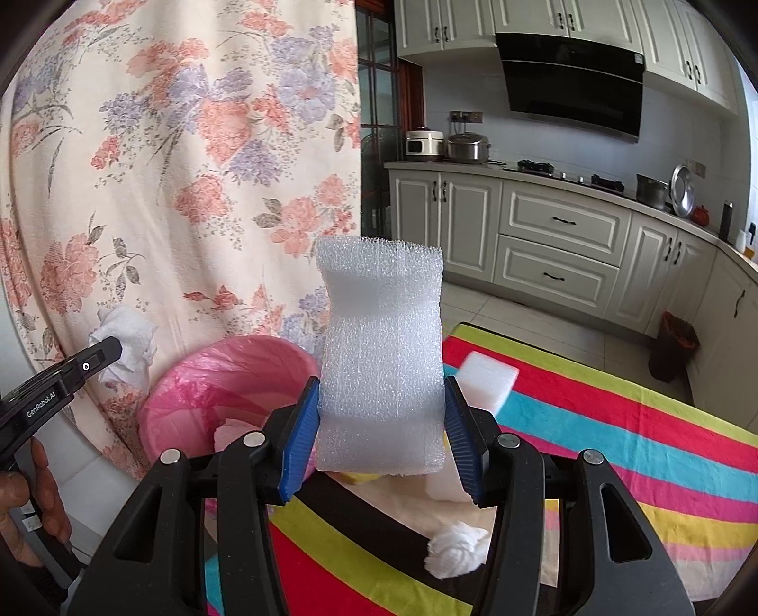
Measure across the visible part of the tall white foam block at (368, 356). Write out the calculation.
Physical size ~ 4.8 cm
Opposite edges: (323, 356), (442, 356)
Size in pixels = 442 - 323 = 119 px
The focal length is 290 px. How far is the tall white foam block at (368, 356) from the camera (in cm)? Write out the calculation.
Depth = focal length * physical size / size in pixels = 290 * 4.8 / 119 = 11.7 cm
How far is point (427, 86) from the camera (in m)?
1.785
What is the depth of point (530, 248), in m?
1.454
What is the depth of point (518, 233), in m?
1.463
